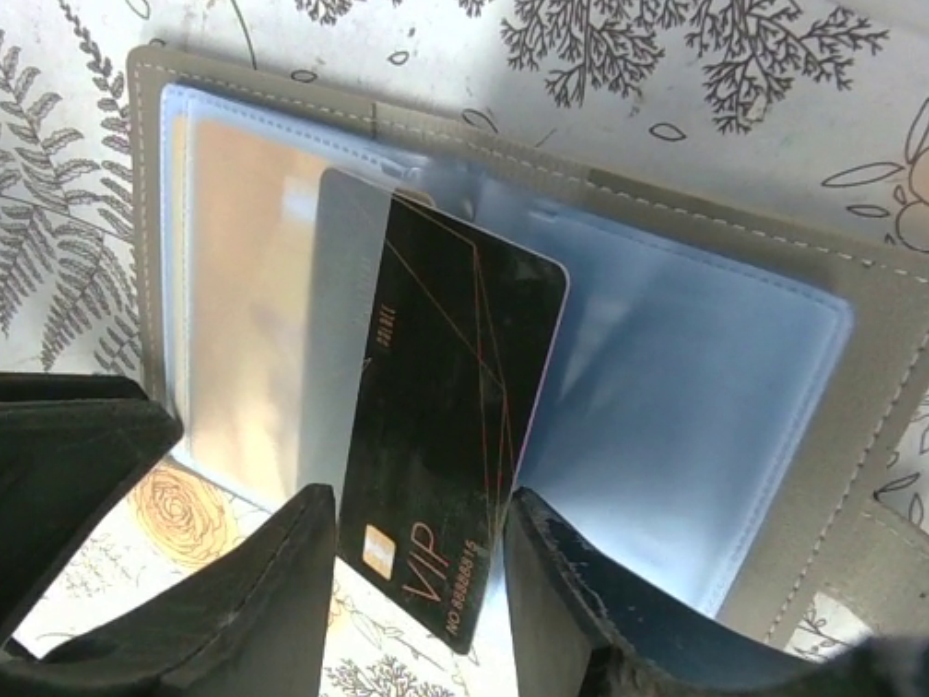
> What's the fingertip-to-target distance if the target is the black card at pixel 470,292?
Around 0.04 metres to the black card at pixel 470,292.
